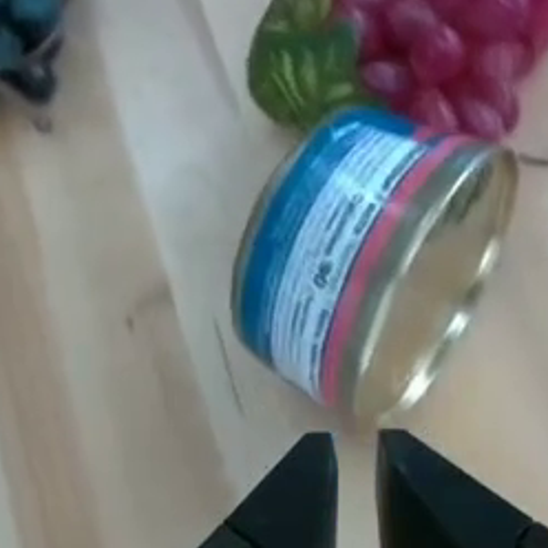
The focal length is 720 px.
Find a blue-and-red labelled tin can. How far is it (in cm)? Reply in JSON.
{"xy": [370, 250], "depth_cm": 16.4}
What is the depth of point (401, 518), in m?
0.090
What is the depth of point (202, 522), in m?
0.231
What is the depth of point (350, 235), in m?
0.166
